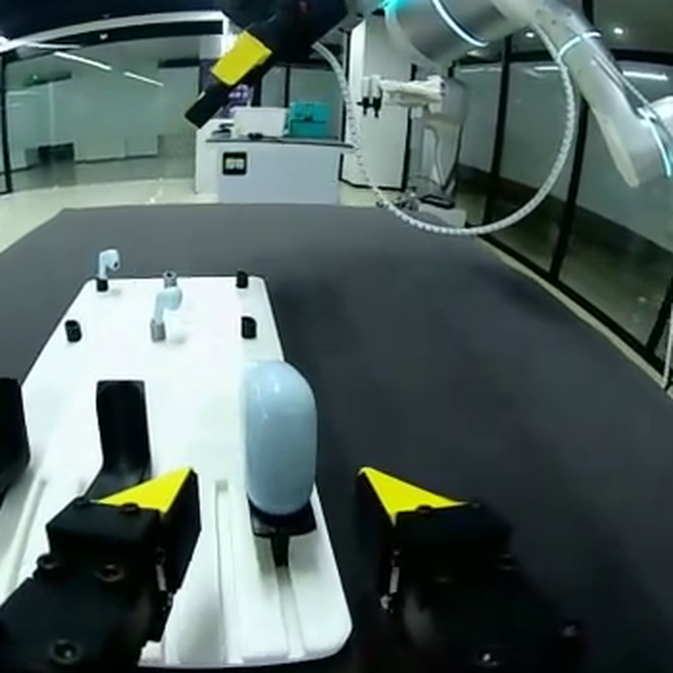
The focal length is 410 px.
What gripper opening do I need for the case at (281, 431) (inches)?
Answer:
0.8
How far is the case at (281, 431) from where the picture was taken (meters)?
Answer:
0.110
